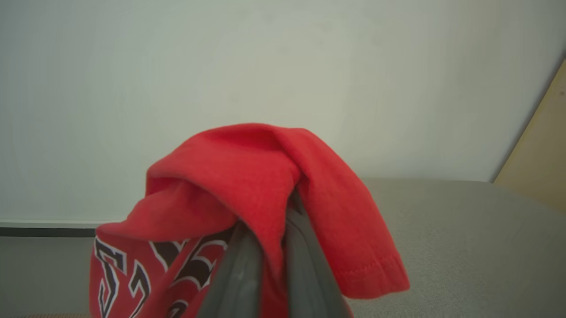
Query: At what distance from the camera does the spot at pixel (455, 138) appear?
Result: Estimated at 0.780 m.
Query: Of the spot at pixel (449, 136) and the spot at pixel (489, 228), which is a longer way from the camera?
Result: The spot at pixel (449, 136), I'd say.
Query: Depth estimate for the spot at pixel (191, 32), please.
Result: Maybe 0.512 m.
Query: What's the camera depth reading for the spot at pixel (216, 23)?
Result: 0.513 m from the camera.
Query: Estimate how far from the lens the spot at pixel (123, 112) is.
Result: Somewhere near 0.563 m.
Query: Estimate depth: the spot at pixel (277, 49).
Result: Maybe 0.560 m.
